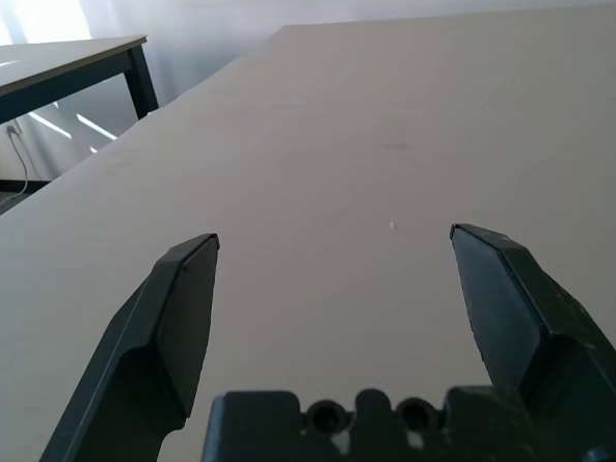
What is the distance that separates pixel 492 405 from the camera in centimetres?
6.2

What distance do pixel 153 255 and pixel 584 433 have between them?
20.2 cm

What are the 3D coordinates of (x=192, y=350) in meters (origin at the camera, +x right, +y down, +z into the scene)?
(-0.027, 0.028, 0.096)

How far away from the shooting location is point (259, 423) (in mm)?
60

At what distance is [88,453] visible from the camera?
0.062 meters

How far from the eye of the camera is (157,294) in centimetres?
8.8

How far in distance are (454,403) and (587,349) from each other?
0.026m

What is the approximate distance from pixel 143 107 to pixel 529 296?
1.244 metres

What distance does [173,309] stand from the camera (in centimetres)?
8.8

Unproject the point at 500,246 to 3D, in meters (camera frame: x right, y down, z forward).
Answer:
(0.045, 0.004, 0.095)

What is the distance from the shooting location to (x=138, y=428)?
0.076m

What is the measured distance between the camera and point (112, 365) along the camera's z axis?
0.071 meters

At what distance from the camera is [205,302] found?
0.109 metres

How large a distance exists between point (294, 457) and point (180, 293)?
4.9cm

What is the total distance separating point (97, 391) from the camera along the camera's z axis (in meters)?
0.067

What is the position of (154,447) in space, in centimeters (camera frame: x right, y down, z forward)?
(-3.1, 4.4, 8.2)

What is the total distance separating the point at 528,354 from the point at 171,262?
3.10 inches

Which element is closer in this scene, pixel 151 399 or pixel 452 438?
pixel 452 438

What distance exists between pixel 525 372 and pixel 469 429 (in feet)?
0.090
